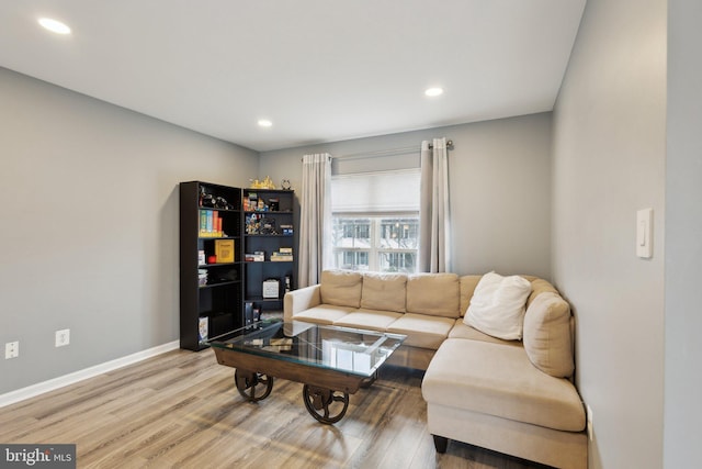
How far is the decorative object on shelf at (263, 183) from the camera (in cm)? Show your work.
Opposite edges: (250, 185), (275, 185)
Actual size ≈ 34.5 cm
Apparent size = 275 - 250 = 25 px
Focal length ≈ 320 px
Distance from the camera = focal length * actual size / apparent size = 320 * 34.5 / 25 = 441.6 cm
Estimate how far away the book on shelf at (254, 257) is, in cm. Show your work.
Opposite edges: (244, 256), (265, 256)
Actual size ≈ 26.8 cm
Apparent size = 265 - 244 = 21 px
Distance from the camera = focal length * actual size / apparent size = 320 * 26.8 / 21 = 408.4 cm
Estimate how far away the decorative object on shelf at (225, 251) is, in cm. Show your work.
Opposite edges: (224, 239), (224, 263)
Actual size ≈ 29.7 cm
Apparent size = 263 - 239 = 24 px
Distance from the camera = focal length * actual size / apparent size = 320 * 29.7 / 24 = 396.0 cm
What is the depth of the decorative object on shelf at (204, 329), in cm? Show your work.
Opposite edges: (203, 316), (203, 343)
Actual size ≈ 30.0 cm
Apparent size = 343 - 316 = 27 px
Distance from the camera = focal length * actual size / apparent size = 320 * 30.0 / 27 = 355.6 cm
